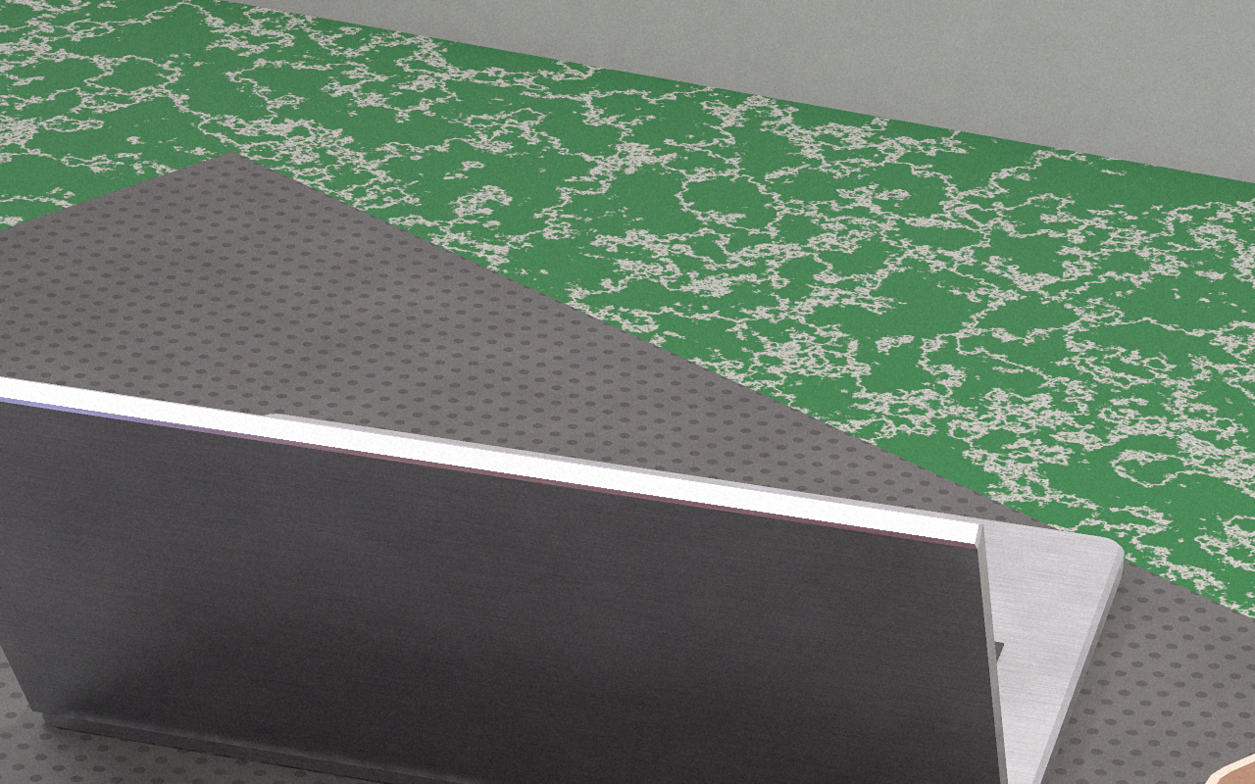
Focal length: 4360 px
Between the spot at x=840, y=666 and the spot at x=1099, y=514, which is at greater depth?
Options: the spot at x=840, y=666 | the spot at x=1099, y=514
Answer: the spot at x=1099, y=514
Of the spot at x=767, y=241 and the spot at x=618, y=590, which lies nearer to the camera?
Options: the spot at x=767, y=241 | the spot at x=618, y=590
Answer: the spot at x=618, y=590
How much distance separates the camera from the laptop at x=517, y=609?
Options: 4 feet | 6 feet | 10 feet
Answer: 4 feet
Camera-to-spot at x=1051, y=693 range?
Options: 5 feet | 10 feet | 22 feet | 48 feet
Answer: 5 feet
